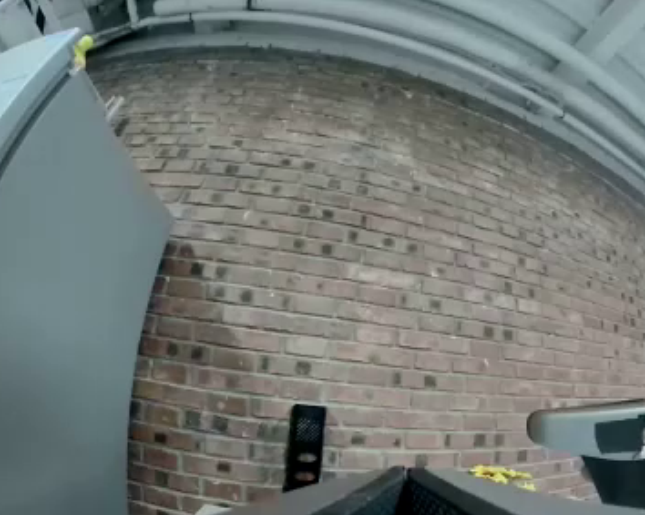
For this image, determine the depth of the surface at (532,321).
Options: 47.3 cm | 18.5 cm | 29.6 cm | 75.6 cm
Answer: 75.6 cm
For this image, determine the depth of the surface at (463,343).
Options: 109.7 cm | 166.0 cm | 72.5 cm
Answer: 72.5 cm
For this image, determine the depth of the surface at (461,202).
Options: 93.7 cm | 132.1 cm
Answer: 93.7 cm
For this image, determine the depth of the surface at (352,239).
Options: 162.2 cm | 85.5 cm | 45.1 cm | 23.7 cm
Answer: 85.5 cm
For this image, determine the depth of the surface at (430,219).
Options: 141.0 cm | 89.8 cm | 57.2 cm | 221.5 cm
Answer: 89.8 cm
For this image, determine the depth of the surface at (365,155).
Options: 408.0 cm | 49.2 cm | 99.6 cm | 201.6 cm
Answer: 99.6 cm
